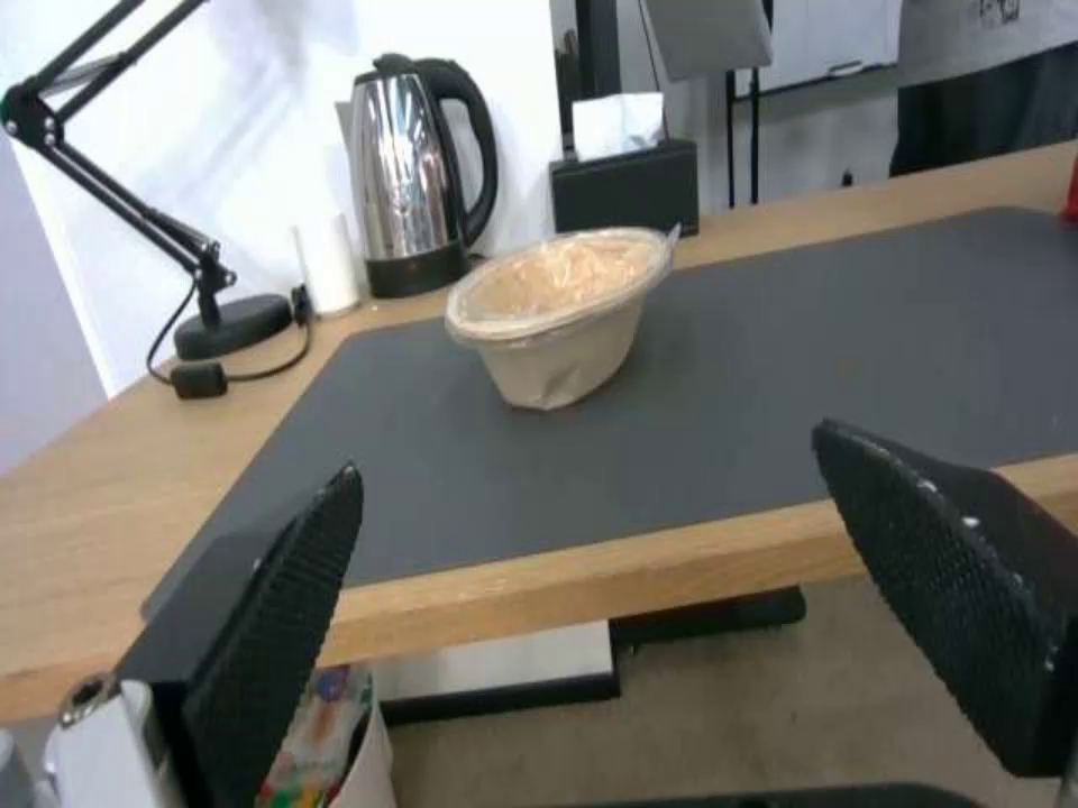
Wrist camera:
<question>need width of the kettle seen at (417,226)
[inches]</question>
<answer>7.9</answer>
